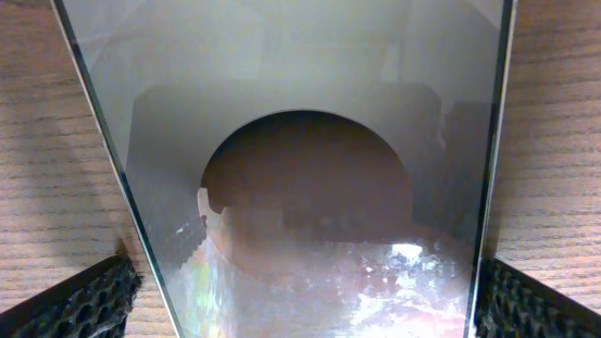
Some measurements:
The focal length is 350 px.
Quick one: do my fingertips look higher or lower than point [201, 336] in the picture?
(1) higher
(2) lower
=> 1
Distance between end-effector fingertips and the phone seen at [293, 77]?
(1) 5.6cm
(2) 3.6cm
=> 1
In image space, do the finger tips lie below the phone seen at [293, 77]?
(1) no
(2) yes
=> 2
